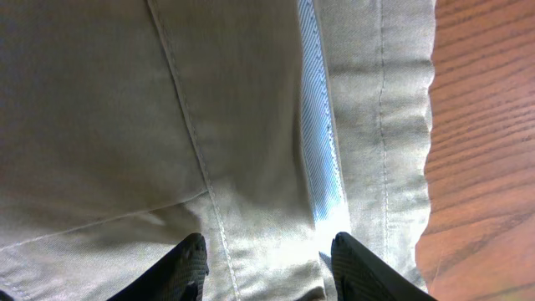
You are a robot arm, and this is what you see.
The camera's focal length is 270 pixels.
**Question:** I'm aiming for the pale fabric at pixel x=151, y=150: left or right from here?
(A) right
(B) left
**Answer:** (B) left

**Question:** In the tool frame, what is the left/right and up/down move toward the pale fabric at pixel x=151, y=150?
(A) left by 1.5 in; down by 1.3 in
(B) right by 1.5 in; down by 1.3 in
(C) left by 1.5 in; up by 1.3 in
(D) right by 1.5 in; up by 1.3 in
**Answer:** (C) left by 1.5 in; up by 1.3 in

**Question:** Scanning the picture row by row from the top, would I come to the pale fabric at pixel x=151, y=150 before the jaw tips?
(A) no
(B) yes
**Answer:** (B) yes

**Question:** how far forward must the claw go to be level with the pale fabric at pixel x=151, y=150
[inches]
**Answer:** 0.4 in.

